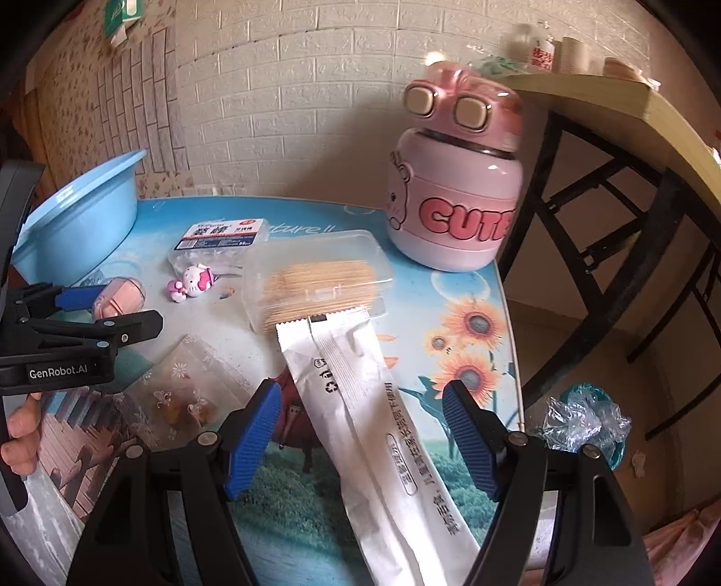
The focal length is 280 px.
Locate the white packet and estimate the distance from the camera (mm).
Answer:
[361,397], 118 mm

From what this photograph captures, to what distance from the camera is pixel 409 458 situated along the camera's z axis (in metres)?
0.11

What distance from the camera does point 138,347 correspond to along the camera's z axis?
143mm

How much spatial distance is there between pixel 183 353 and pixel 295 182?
0.73 metres

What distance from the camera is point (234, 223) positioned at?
0.21m

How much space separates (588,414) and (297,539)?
1.824 feet

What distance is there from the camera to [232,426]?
3.06 inches

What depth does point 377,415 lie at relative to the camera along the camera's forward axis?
0.377ft

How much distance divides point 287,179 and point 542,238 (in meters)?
0.78

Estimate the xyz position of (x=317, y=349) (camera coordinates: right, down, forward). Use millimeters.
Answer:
(-23, 20, 140)

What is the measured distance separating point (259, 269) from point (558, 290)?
3.140 ft

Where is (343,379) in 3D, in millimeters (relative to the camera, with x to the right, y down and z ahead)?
(-9, 32, 123)

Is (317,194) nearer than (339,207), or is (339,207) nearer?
(339,207)

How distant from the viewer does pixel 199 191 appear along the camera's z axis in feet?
2.67

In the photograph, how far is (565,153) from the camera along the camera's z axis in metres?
0.41

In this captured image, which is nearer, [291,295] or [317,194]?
[291,295]

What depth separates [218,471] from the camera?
0.198 ft

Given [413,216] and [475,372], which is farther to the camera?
[413,216]
